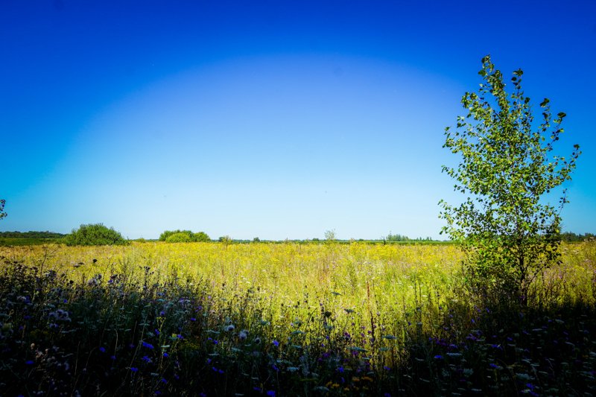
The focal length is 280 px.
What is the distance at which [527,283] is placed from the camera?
5.59m

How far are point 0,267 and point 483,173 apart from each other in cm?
1245

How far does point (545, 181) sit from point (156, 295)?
7786mm

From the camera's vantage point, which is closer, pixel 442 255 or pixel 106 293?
pixel 106 293

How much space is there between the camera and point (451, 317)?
487cm

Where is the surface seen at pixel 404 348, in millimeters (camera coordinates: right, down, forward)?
(1484, 2094, 3848)

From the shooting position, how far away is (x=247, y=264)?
9.77m

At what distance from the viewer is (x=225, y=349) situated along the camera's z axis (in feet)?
11.2

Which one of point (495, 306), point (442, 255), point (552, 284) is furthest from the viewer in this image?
point (442, 255)

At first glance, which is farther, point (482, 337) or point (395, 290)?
point (395, 290)

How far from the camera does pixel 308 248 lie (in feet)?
48.1

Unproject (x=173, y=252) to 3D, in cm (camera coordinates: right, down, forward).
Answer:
(-630, 276, 1398)

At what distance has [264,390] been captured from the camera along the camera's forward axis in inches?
115

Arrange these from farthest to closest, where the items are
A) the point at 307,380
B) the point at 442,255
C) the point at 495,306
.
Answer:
the point at 442,255, the point at 495,306, the point at 307,380

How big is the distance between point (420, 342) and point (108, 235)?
30.0m

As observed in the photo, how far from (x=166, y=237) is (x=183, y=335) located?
32.5m

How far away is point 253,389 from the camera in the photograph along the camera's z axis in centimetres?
281

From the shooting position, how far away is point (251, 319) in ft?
14.1

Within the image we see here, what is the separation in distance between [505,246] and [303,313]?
4475 mm

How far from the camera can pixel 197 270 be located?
29.1 feet

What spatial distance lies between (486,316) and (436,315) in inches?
30.4

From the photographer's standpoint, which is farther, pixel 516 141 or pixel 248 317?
pixel 516 141

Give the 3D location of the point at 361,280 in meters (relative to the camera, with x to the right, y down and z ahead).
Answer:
(1.76, 2.27, 7.62)
